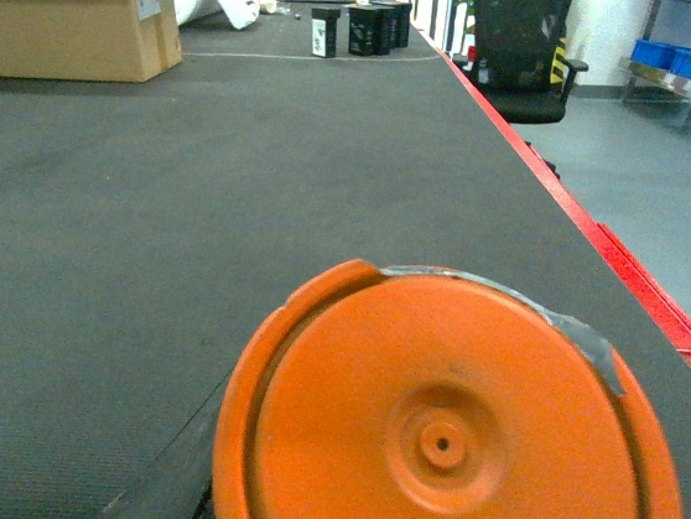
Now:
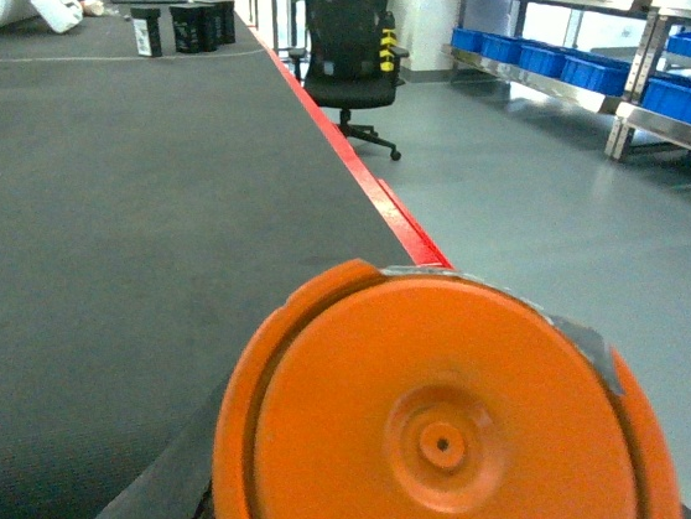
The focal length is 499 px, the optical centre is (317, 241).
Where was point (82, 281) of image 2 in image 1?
[281, 302]
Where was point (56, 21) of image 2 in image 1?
[237, 18]
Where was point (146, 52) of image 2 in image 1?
[320, 52]
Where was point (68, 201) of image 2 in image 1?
[259, 206]
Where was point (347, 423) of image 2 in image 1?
moved
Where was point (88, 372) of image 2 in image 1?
hidden
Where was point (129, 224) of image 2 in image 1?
[322, 242]
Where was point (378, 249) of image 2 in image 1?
[615, 316]
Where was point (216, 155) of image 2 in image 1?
[403, 171]
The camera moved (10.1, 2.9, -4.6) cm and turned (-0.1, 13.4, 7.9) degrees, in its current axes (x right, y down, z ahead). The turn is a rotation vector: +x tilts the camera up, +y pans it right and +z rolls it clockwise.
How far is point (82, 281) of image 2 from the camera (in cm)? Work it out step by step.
In image 1: (281, 302)
Lens distortion: small
Corrected for the turn = (281, 302) rotated by (0.1, -13.4, -7.9) degrees = (169, 317)
Shift in x = 169 - 82 = 87 px
Pixels from centre = 169 - 317 = -148 px
Depth = (focal length * move right - pixels from centre * move ahead) / shift = (499 * 10.1 - (-148) * (-4.6)) / 87 = (5039.9 - 680.8) / 87 = 4359.1 / 87 = 50.1 cm
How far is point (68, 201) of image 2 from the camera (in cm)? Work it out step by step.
In image 1: (259, 206)
Lens distortion: small
Corrected for the turn = (259, 206) rotated by (0.1, -13.4, -7.9) degrees = (131, 220)
Shift in x = 131 - 68 = 63 px
Pixels from centre = 131 - 317 = -186 px
Depth = (focal length * move right - pixels from centre * move ahead) / shift = (499 * 10.1 - (-186) * (-4.6)) / 63 = (5039.9 - 855.6) / 63 = 4184.3 / 63 = 66.4 cm
